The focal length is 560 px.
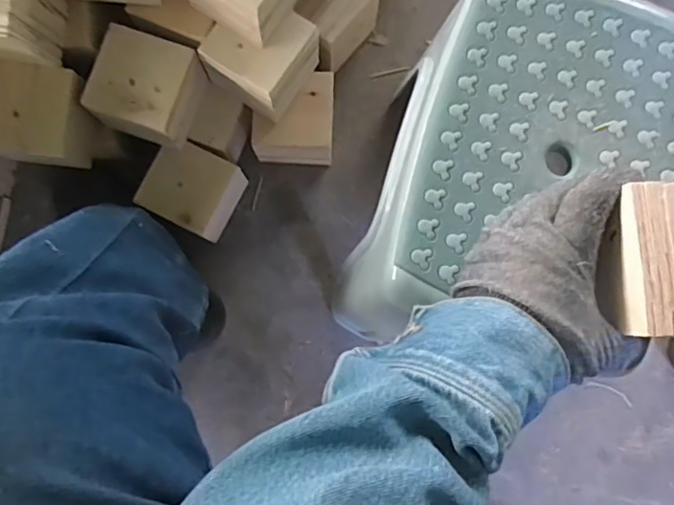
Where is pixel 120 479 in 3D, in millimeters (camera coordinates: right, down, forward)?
(-93, 98, 241)

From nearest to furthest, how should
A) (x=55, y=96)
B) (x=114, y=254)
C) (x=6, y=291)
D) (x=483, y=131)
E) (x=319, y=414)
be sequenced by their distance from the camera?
(x=319, y=414), (x=6, y=291), (x=483, y=131), (x=114, y=254), (x=55, y=96)

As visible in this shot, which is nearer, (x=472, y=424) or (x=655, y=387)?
(x=472, y=424)

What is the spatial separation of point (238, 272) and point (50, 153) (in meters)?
0.259

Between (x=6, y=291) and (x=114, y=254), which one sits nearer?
(x=6, y=291)

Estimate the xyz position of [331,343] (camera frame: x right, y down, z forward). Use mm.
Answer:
(-7, 116, 713)

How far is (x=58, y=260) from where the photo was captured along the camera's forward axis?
16.55 inches

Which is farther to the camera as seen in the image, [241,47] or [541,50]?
[241,47]

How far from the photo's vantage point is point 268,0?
0.528 m

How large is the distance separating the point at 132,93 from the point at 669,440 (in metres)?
0.764

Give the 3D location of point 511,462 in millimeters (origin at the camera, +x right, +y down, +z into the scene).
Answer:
(219, 263, 702)

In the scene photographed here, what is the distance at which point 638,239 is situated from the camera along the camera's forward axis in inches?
13.31

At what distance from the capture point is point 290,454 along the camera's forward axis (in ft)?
0.886

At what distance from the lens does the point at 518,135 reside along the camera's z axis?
43.8cm

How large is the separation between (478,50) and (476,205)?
125mm

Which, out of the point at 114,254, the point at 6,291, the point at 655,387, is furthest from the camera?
the point at 655,387

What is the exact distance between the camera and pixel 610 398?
70.9 cm

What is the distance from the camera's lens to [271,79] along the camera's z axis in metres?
0.592

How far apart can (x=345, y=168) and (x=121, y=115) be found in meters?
0.282

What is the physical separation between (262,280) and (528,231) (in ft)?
1.411

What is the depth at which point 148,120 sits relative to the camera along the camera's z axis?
0.592 meters

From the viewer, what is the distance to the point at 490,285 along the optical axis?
356 mm

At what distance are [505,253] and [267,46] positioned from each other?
0.362 meters
